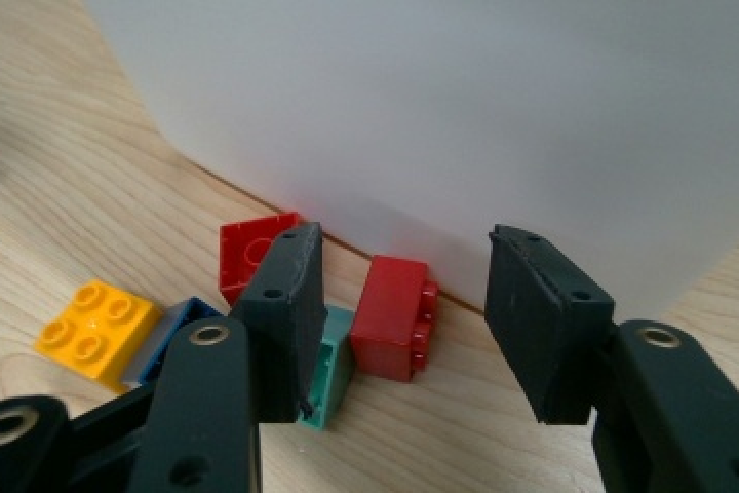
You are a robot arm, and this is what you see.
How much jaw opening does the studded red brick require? 2.6 centimetres
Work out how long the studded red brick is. 4.1 centimetres
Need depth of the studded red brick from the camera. 14.0 centimetres
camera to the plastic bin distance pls 9.7 centimetres
